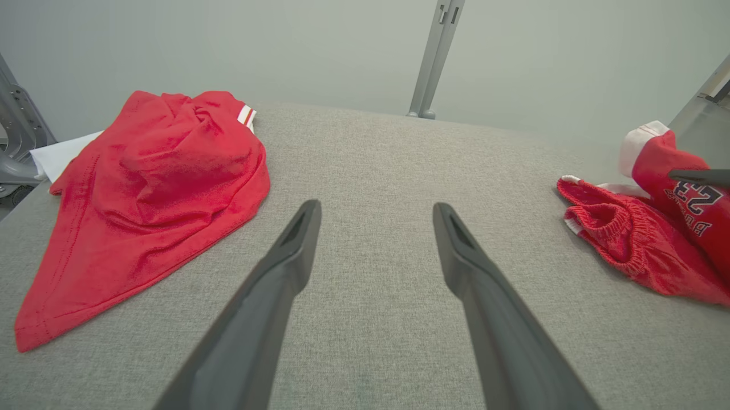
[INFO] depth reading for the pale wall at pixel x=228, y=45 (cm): 59
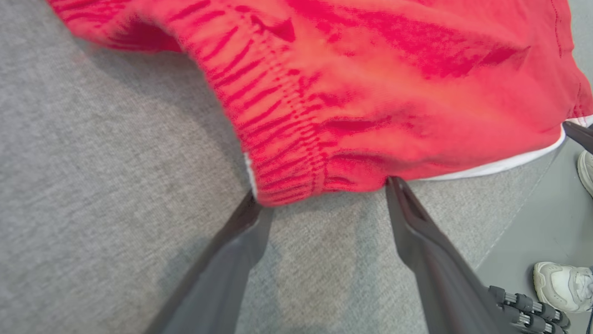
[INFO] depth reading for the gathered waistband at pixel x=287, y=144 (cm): 8
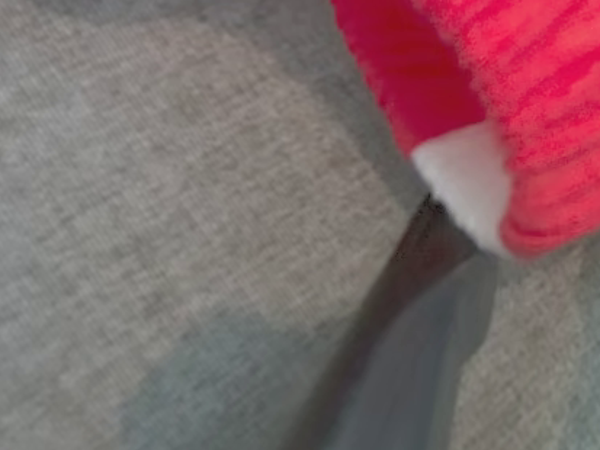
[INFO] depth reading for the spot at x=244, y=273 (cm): 10
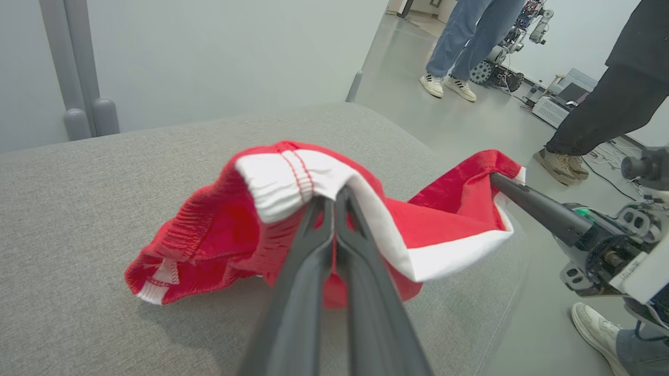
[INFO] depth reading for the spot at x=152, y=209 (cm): 28
